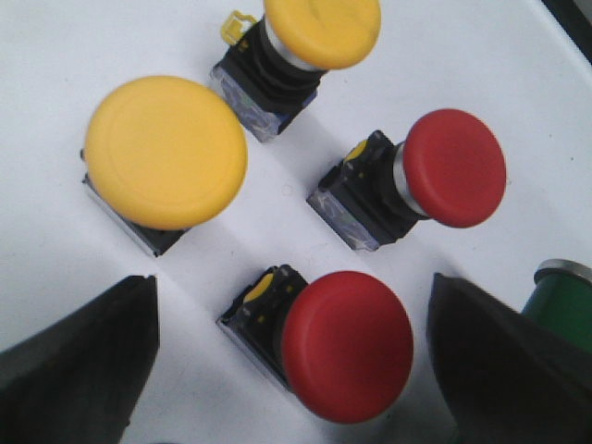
- distance camera to point x=495, y=57: 10.4 in
- point x=388, y=362 / point x=351, y=48 distance: 3.5 in
- depth margin point x=301, y=176 over point x=431, y=326: 3.8 in
- estimated depth of point x=186, y=351: 6.9 in
